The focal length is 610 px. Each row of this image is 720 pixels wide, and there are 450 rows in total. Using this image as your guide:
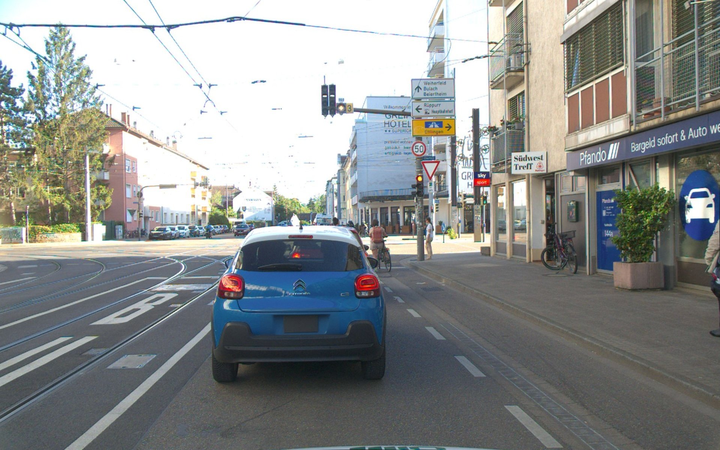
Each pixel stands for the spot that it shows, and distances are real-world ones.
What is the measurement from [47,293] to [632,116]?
13.1 m

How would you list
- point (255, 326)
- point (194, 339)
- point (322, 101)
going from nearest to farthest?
1. point (255, 326)
2. point (194, 339)
3. point (322, 101)

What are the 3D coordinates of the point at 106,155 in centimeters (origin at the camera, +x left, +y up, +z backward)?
(2692, 653, -6277)

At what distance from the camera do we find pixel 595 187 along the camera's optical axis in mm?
14764

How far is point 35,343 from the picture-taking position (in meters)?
8.06

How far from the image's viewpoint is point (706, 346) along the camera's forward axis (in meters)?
6.69

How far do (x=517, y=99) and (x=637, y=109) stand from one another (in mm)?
9319

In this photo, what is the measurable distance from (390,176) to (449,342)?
6664 cm

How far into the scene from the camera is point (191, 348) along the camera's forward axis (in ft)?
24.6

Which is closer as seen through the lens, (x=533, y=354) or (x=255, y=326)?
(x=255, y=326)

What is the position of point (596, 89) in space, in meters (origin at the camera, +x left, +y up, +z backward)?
(-5.04, 2.74, -13.26)

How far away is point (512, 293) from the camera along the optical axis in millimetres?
11980

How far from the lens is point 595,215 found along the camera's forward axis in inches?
582

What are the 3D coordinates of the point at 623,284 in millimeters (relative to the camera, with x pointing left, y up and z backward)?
(-4986, -1164, -11727)

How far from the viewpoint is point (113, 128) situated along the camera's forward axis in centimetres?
6808

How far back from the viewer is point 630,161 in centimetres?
1324

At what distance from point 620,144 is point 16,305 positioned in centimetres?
1250

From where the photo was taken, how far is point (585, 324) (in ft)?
27.2

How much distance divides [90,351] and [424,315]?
17.3ft

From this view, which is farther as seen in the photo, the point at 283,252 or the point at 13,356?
the point at 13,356

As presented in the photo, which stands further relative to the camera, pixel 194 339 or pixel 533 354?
pixel 194 339

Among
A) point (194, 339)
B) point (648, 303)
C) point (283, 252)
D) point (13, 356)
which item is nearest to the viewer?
point (283, 252)

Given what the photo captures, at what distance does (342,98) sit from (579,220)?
35.5 ft
